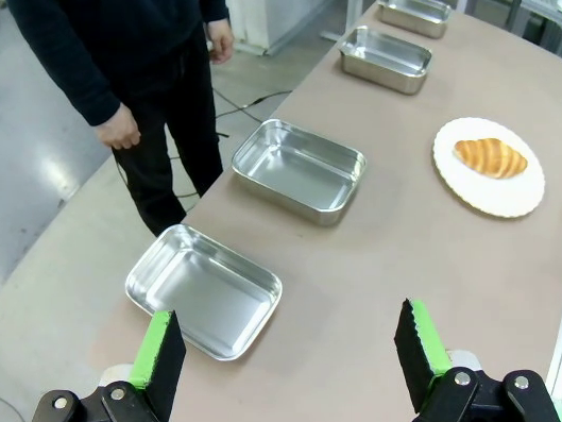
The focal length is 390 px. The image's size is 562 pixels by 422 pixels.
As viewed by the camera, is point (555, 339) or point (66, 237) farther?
point (66, 237)

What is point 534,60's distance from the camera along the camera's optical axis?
824 mm

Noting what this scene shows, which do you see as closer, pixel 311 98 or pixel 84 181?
pixel 311 98

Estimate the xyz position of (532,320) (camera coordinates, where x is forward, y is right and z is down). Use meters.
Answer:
(0.472, 0.375, 0.160)

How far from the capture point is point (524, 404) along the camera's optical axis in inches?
3.02

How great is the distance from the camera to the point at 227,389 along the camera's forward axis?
0.443 m

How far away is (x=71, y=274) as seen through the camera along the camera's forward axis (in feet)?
4.945

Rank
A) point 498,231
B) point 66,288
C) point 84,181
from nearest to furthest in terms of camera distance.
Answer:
1. point 498,231
2. point 66,288
3. point 84,181

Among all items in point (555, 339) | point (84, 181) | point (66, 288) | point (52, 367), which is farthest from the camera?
point (84, 181)

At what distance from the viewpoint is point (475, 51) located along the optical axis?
0.827 m

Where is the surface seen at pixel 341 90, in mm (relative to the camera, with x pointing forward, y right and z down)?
(737, 122, -238)

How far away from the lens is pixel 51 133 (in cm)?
200.1

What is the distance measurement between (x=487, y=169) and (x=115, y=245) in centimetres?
148.1

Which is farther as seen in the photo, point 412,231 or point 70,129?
point 70,129

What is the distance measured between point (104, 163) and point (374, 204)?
5.458 ft

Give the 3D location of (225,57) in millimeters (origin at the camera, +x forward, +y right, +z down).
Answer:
(991, -148, -418)

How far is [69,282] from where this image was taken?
1.488 meters

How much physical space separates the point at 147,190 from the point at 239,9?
1494 millimetres

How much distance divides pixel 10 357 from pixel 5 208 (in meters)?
0.840

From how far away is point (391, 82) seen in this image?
0.722m

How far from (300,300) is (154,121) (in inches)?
25.46

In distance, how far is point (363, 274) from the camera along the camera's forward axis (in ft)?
1.722

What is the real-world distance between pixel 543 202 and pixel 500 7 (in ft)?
10.060
